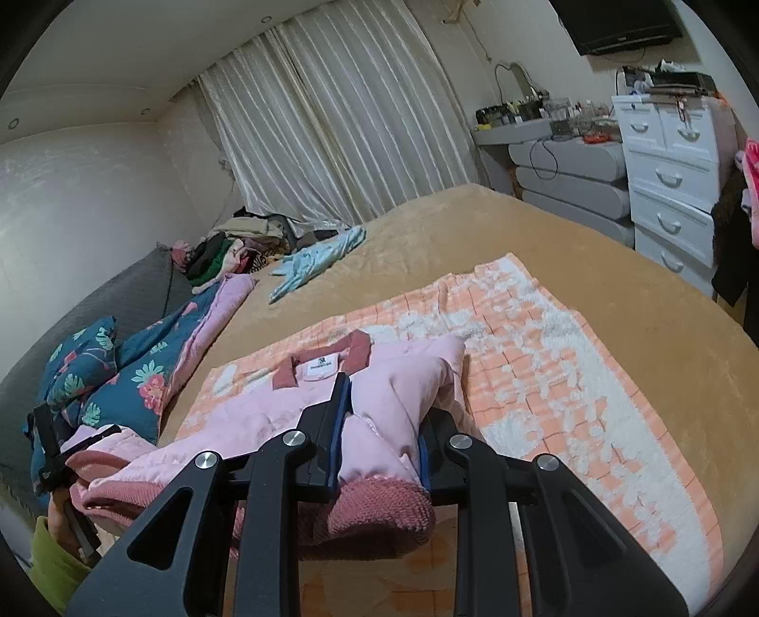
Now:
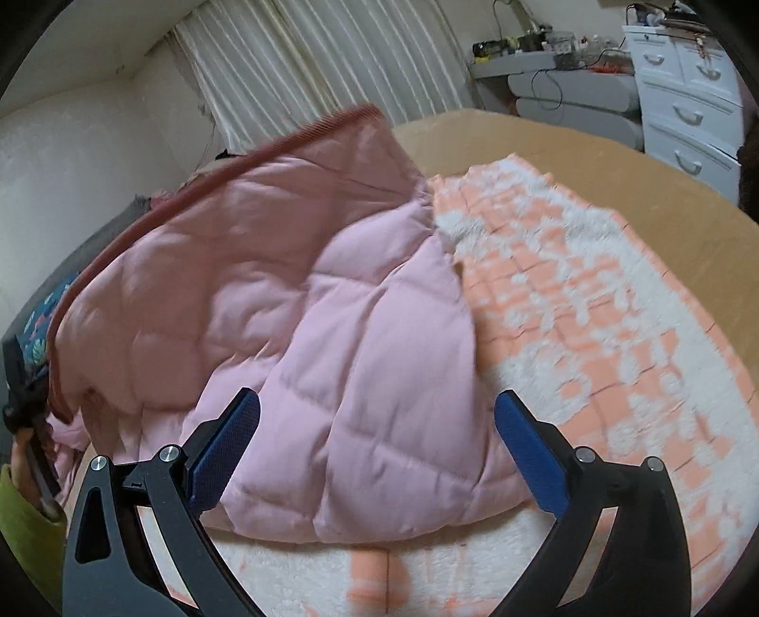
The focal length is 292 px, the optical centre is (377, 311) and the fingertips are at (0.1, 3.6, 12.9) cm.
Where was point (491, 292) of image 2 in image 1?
[488, 378]
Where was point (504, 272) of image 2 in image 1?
[497, 363]
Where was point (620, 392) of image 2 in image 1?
[561, 437]
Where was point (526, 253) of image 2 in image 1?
[513, 349]
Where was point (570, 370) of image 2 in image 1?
[532, 426]
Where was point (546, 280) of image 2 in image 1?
[524, 369]
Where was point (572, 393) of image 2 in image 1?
[532, 438]
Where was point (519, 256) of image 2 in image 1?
[508, 352]
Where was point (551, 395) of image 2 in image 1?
[520, 439]
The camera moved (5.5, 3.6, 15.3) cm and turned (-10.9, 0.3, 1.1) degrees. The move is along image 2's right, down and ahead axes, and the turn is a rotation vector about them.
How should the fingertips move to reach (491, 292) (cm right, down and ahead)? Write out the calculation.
Same point in image 1: (488, 378)
Lens distortion: too large to triangulate
Depth by eye: about 26.1 cm
Right of the camera: about 10.8 cm
Down from the camera: about -1.8 cm
Offset = (right, down, depth) - fingertips = (10.8, -1.8, 26.1) - (0.1, 3.6, 12.9) = (10.7, -5.4, 13.2) cm
Would closing now pinch that exact spot? no
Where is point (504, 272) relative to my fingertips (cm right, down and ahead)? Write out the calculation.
Same point in image 1: (497, 363)
Lens distortion: too large to triangulate
Depth by eye: about 27.1 cm
Right of the camera: about 12.7 cm
Down from the camera: about -4.0 cm
Offset = (right, down, depth) - fingertips = (12.7, -4.0, 27.1) - (0.1, 3.6, 12.9) = (12.6, -7.6, 14.2) cm
Would closing now pinch that exact spot? no
